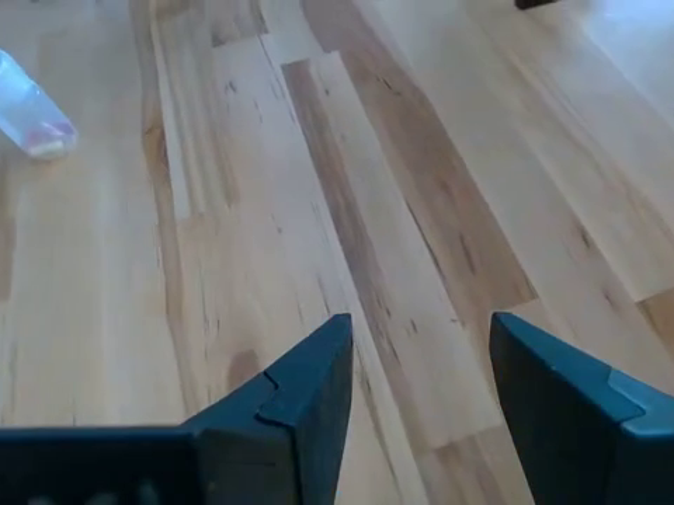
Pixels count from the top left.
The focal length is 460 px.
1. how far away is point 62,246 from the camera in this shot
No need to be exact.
Around 28 cm
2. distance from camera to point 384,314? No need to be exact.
Around 23 cm
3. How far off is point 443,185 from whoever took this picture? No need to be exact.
Around 27 cm
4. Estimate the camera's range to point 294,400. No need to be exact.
Around 7 cm
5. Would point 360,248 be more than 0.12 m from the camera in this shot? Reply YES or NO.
YES
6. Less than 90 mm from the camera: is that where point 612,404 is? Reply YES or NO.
YES
